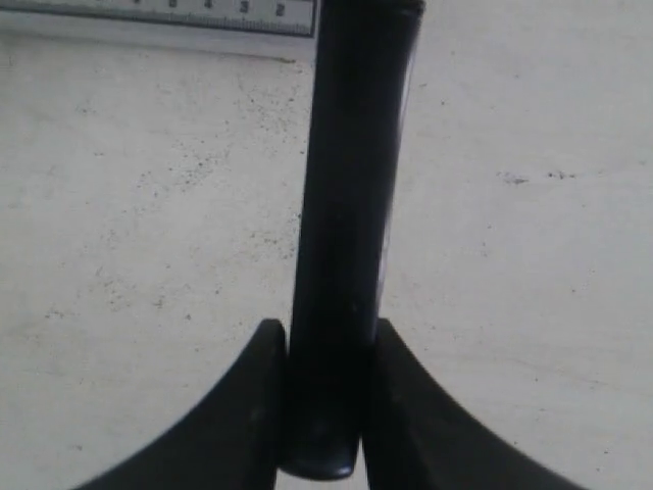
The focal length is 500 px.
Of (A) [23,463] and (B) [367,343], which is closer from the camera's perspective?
(B) [367,343]

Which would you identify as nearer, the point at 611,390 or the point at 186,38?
the point at 186,38

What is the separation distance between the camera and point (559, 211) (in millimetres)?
184

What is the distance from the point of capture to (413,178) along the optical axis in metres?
0.185

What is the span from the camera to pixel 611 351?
192 mm

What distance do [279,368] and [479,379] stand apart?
0.427 feet

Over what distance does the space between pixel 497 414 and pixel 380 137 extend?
0.506 feet

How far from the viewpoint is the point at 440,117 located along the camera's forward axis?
18.0 cm

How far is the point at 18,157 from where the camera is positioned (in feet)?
0.631

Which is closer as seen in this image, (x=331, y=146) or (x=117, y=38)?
(x=331, y=146)

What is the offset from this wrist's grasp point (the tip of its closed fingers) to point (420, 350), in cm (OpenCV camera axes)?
(3.8, 1.7, 7.6)

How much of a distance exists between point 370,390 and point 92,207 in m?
0.148

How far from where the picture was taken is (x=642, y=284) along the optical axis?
187mm

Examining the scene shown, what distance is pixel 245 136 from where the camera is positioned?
186 mm

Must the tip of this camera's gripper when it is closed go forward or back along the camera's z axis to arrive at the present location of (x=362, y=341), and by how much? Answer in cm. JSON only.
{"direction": "back", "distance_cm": 2.3}

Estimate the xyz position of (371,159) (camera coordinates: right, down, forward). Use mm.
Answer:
(8, -12, 90)

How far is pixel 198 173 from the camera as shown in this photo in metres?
0.189

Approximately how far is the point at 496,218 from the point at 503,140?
0.029 meters

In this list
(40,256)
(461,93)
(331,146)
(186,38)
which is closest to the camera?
(331,146)

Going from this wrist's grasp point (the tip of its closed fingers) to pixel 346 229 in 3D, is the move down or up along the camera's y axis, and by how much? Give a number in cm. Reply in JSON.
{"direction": "up", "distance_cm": 3.1}

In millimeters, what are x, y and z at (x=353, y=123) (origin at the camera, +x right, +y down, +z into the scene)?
(5, -18, 89)

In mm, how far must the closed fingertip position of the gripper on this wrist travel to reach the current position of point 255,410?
45

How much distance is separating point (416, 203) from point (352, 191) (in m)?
0.100

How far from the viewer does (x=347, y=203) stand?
0.091 metres

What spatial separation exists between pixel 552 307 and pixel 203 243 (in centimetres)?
13.5

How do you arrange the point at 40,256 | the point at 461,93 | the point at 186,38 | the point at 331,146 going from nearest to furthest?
1. the point at 331,146
2. the point at 186,38
3. the point at 461,93
4. the point at 40,256

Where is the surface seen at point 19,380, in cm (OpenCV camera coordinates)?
(-12.6, 6.4, 20.9)
